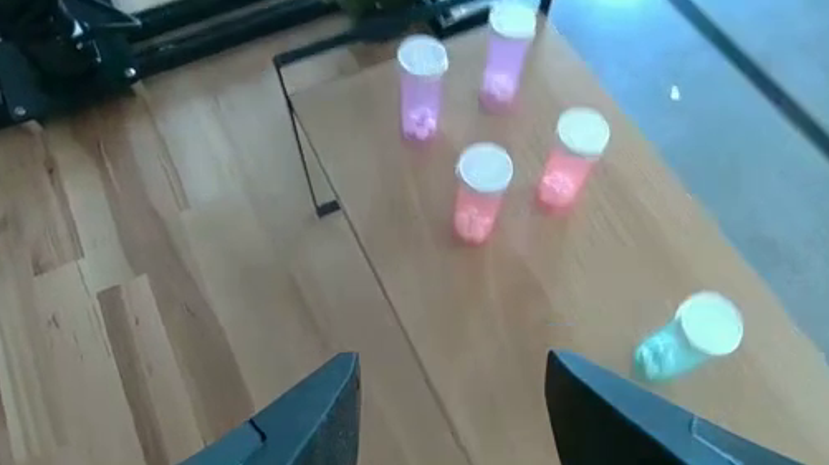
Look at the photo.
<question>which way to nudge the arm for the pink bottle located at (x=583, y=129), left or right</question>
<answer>Right.</answer>
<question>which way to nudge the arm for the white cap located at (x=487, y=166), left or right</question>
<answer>Right.</answer>
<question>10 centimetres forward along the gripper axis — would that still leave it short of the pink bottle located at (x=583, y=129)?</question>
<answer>Yes.</answer>
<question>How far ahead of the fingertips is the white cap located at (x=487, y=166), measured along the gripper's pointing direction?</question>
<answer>Approximately 170 millimetres.</answer>
